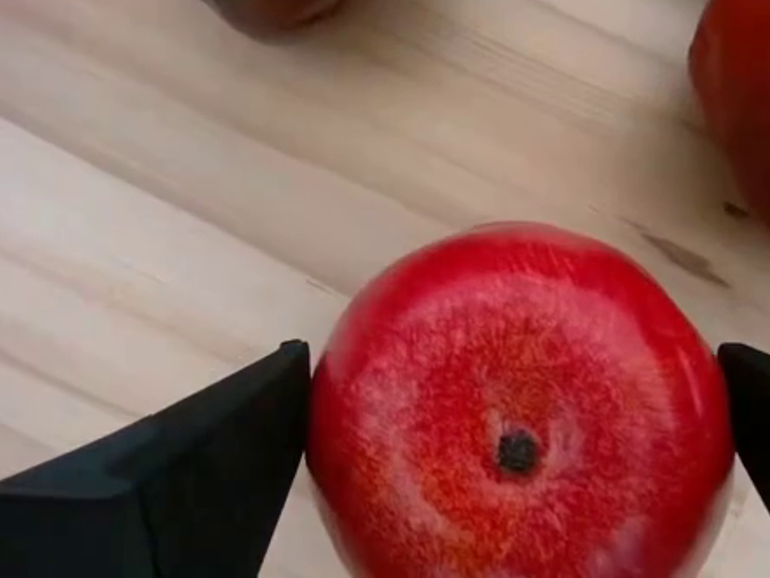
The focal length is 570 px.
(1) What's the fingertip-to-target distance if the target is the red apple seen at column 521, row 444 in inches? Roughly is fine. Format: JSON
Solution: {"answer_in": 1}
